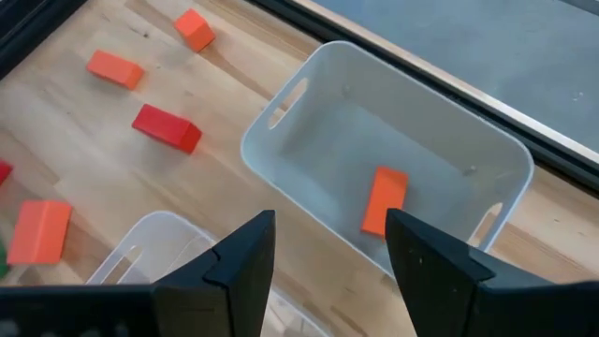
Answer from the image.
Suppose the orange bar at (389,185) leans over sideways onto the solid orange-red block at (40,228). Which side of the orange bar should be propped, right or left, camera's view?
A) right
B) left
B)

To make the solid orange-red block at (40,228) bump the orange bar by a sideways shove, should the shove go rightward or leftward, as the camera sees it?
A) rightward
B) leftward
A)

